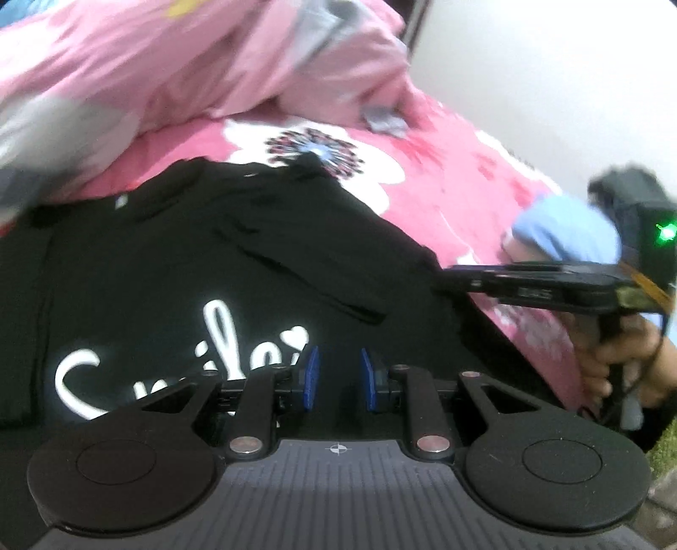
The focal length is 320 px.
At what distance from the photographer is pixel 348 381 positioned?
0.638ft

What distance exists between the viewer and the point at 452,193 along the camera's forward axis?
0.42 meters

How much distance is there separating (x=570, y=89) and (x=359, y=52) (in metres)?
1.25

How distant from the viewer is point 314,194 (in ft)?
0.99

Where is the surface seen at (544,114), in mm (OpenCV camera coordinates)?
(943, -762, 1094)

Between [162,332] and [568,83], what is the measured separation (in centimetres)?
162.7

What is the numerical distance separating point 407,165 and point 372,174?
7.9 centimetres

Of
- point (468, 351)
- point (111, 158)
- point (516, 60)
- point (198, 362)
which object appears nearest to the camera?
point (198, 362)

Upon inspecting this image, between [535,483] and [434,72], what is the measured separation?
1.99 meters

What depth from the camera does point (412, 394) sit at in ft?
0.28

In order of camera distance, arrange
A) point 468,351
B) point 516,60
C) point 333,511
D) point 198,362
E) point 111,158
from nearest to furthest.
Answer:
point 333,511
point 198,362
point 468,351
point 111,158
point 516,60

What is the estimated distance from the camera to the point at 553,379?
0.23 m

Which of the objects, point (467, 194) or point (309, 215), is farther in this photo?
point (467, 194)

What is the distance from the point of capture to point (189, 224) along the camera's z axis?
0.816ft

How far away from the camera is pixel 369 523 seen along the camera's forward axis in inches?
1.68

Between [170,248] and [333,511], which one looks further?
[170,248]

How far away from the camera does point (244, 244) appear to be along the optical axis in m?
0.25

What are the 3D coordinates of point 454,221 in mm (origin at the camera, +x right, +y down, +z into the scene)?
(140, -72, 367)

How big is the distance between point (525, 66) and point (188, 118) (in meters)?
1.52

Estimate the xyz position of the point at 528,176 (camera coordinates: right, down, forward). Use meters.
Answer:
(0.428, -0.234, 0.603)

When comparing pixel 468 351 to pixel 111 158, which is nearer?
pixel 468 351

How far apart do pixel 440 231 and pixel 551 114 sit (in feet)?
4.32

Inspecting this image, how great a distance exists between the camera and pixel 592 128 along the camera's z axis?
3.021 feet
